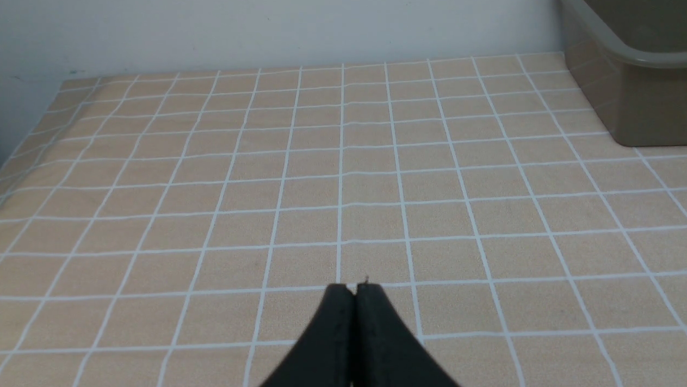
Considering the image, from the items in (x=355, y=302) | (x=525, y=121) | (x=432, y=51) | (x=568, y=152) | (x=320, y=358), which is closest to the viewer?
(x=320, y=358)

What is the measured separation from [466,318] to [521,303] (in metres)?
0.04

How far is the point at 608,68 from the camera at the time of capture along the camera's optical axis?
376 millimetres

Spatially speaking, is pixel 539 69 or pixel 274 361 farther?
pixel 539 69

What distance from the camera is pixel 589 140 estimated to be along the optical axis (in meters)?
0.41

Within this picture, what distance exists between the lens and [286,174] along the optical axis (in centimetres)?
40.4

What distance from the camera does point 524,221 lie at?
0.34 m

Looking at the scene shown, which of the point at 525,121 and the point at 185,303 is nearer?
the point at 185,303

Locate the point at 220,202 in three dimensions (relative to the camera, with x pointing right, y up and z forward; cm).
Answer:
(-9.6, -0.7, 38.3)

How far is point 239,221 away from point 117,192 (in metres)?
0.12

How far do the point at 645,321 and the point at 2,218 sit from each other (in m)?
0.45

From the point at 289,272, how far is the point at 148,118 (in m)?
0.27

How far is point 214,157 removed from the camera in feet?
1.42

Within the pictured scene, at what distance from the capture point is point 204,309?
0.30 m

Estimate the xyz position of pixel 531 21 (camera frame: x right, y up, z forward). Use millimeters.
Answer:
(202, 185, 532)

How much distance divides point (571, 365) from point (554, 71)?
1.125 feet

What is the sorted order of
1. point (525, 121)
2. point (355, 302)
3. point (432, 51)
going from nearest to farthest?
point (355, 302) < point (525, 121) < point (432, 51)

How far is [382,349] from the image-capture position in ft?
0.28

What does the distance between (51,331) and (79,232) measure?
9.0 centimetres

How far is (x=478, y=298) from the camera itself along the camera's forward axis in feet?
0.96

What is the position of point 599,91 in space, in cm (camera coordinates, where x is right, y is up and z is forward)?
(21.4, 8.5, 41.2)

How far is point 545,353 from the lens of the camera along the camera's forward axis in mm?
262

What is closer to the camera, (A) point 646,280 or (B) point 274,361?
(B) point 274,361
